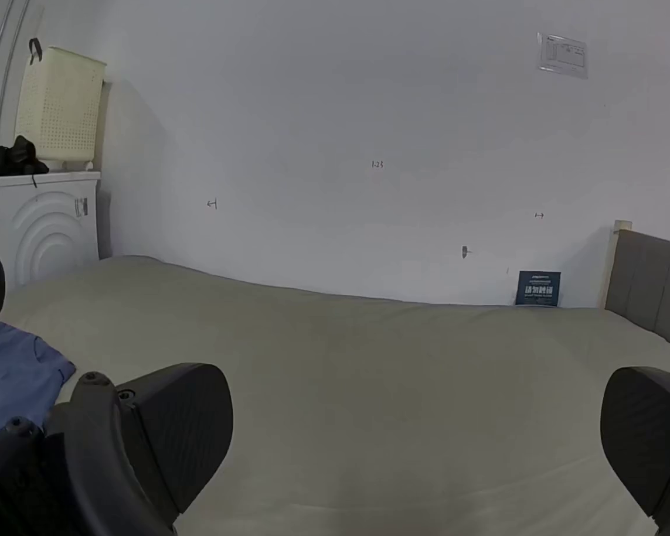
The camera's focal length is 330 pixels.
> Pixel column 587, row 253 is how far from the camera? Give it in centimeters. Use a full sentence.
In camera coordinates, pixel column 587, row 253 has a depth of 100.3 centimeters.
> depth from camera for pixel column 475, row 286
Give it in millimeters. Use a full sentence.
Pixel column 475, row 286 is at a depth of 1129 millimeters.
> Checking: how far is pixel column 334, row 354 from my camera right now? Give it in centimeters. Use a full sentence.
In this image, the depth of pixel column 334, row 354 is roughly 77.7 centimeters.
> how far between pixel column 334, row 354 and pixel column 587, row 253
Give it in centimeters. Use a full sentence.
The direct distance between pixel column 334, row 354 and pixel column 587, row 253 works out to 99.2 centimeters.
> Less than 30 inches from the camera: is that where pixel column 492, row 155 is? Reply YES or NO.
NO
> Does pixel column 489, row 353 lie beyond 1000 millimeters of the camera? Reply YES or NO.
NO
